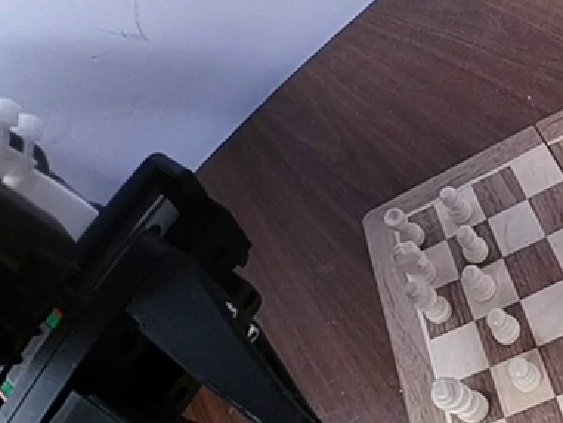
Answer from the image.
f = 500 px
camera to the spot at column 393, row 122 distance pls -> 437 millimetres
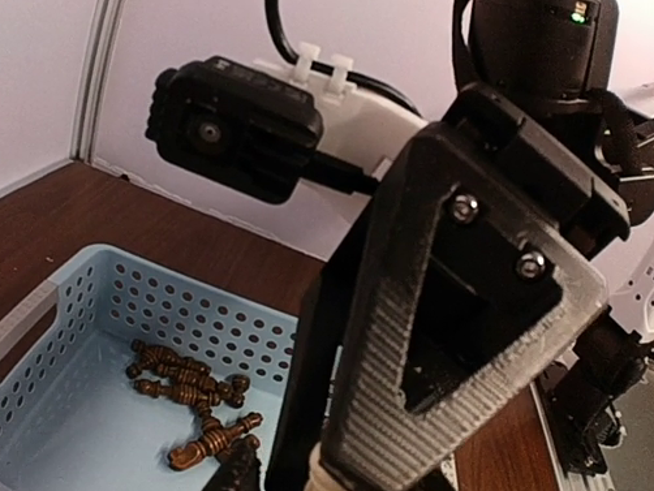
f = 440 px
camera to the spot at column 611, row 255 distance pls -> 611 millimetres
